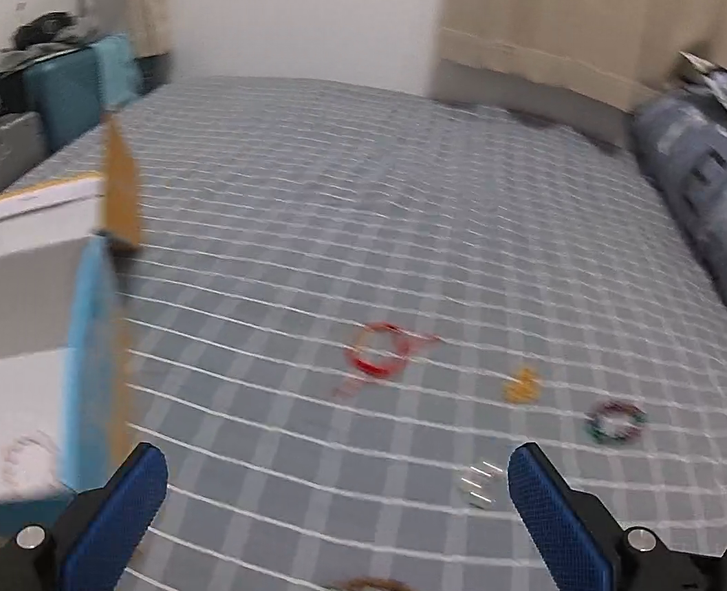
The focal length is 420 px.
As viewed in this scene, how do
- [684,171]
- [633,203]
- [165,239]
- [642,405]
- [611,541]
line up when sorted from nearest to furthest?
[611,541] → [642,405] → [165,239] → [684,171] → [633,203]

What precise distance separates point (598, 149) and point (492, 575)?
109.4 centimetres

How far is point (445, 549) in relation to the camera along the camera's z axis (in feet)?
0.829

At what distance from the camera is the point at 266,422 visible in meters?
0.324

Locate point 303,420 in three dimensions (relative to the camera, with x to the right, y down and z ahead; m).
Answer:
(-0.048, 0.100, 0.329)

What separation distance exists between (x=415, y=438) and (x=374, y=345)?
0.364 ft

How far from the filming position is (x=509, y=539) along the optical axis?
25.9 centimetres

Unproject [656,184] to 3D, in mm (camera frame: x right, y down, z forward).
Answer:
(763, -306, 885)

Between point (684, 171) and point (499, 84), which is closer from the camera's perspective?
point (684, 171)

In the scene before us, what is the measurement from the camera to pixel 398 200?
69.4 cm

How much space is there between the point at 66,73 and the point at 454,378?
3.794 feet

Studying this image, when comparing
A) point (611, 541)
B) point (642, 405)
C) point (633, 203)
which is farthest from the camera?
point (633, 203)

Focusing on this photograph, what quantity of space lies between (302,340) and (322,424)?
10.1 cm

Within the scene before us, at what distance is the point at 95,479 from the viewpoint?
181 millimetres

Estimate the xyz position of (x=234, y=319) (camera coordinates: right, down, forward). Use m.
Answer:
(-0.131, 0.023, 0.418)

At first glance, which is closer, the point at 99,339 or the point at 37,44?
the point at 99,339

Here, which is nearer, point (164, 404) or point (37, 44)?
point (164, 404)

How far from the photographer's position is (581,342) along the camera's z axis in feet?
1.470

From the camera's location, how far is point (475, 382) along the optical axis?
383mm

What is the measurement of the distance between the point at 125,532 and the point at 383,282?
17.39 inches

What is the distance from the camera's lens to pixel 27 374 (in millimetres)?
316

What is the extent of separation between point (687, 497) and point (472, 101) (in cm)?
108.9

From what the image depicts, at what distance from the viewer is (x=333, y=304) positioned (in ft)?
1.498
